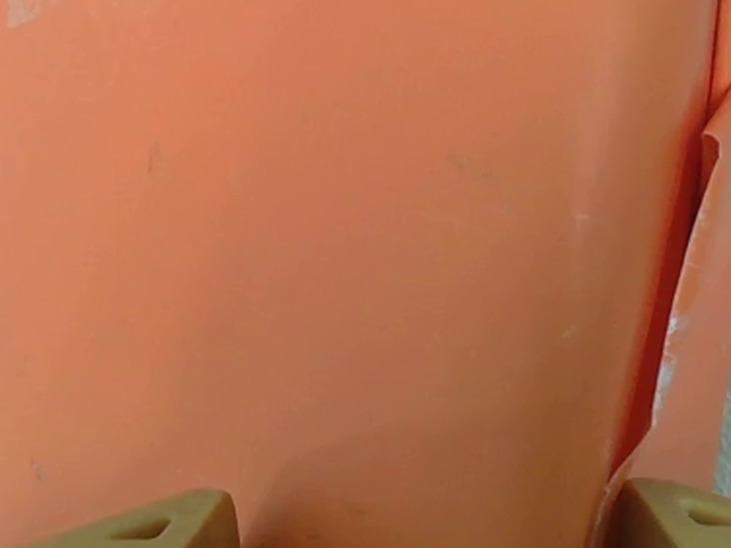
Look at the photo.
Prompt: I need to know if point 718,182 is closer than 5 inches to the camera.
A: Yes B: No
Response: A

Prompt: Please tell me the depth of the paper seen at 326,166 as seen from the camera.
A: 3.8 inches B: 2.0 inches
Response: A

Prompt: Can you tell if point 232,98 is more than 2 inches away from the camera?
A: Yes B: No
Response: A

